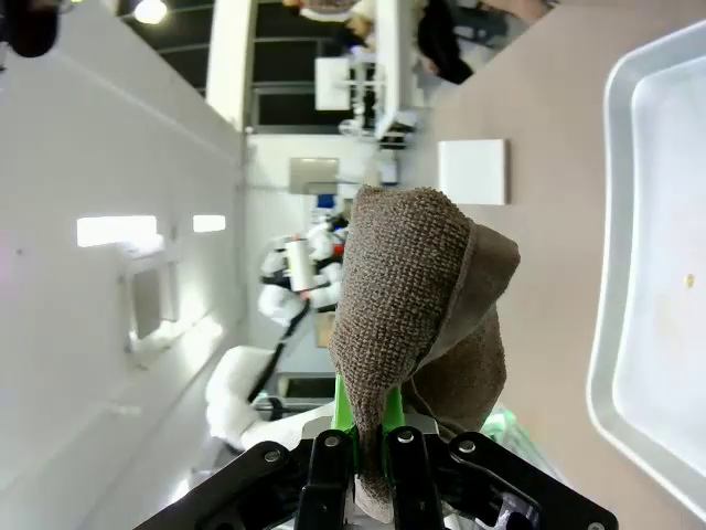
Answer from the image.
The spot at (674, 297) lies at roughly 0.26 metres from the camera.
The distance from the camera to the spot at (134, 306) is 2.60 metres.
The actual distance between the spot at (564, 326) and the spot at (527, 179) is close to 0.22 metres.
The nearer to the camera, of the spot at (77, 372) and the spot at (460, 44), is the spot at (77, 372).
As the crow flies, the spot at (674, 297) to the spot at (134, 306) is 2.98 metres.
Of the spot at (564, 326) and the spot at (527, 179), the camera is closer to the spot at (564, 326).
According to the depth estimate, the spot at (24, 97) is 1.33 metres from the camera.
